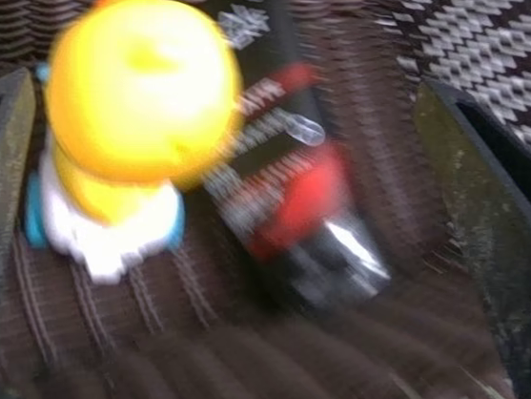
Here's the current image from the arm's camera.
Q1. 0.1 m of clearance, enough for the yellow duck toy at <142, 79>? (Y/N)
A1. Y.

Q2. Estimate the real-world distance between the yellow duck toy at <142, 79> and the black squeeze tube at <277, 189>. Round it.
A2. 0.10 m.

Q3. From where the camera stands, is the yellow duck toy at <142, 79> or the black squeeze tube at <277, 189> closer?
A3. The yellow duck toy.

